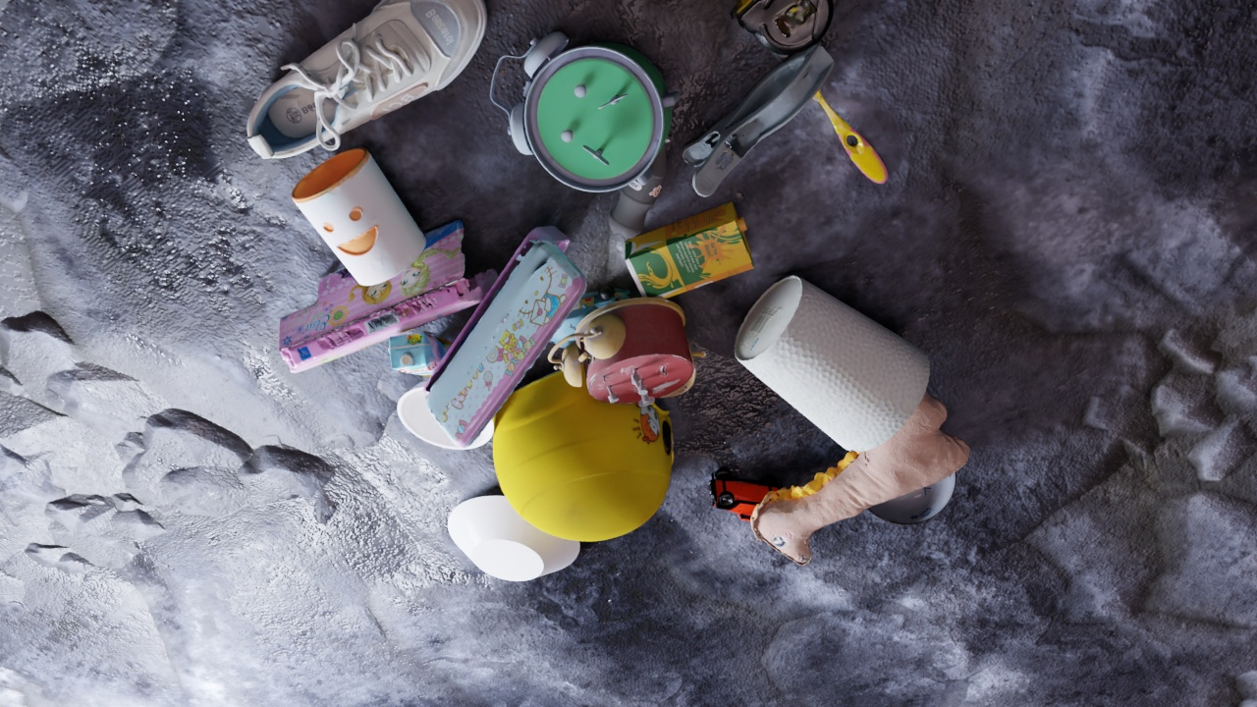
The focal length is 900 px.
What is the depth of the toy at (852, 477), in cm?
103.3
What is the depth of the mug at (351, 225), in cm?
85.9
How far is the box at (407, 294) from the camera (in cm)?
92.5
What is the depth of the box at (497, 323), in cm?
88.0
